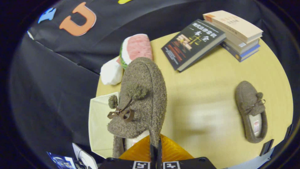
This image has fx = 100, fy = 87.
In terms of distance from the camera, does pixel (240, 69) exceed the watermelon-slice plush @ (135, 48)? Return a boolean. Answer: False
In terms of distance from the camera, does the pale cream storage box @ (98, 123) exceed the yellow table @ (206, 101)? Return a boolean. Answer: True
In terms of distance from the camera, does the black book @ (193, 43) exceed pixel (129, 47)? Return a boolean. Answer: False
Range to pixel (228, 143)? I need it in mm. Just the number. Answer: 189
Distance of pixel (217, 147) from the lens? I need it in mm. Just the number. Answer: 204
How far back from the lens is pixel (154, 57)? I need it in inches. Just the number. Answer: 20.5
